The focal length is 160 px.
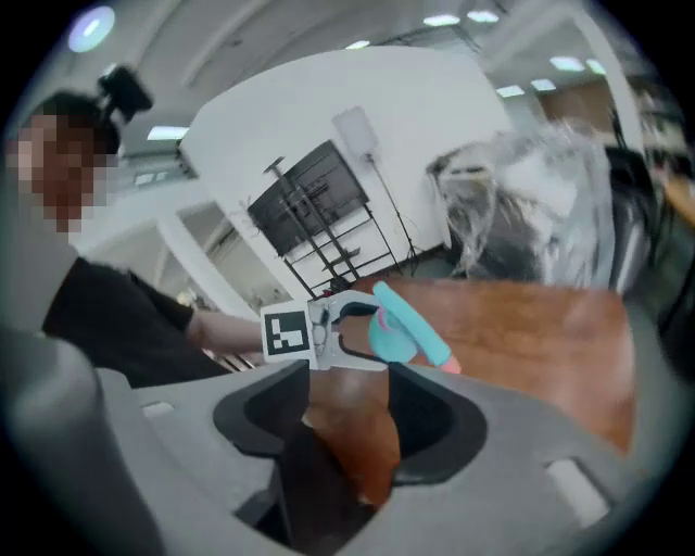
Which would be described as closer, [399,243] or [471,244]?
[471,244]

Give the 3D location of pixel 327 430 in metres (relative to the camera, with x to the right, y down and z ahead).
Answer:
(-0.052, 0.357, 0.302)

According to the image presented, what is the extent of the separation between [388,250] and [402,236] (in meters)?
0.217

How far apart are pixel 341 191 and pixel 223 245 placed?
3.686 meters

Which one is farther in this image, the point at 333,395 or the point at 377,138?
the point at 377,138

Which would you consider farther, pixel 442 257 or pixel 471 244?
pixel 442 257

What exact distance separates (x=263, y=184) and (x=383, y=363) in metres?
1.998

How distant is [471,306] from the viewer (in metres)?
0.386

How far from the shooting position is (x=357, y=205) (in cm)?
146.6

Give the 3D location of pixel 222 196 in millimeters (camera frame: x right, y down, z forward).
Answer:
(-1636, -1062, 1668)

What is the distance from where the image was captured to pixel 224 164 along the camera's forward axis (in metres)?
1.448

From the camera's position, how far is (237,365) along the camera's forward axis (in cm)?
188.0

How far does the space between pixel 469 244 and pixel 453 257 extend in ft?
3.207

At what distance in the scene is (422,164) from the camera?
132.2 centimetres

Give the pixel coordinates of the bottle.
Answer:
(401, 323)

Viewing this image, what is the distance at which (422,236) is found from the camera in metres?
1.675

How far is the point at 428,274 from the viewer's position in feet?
5.331

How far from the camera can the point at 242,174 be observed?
1.484 meters
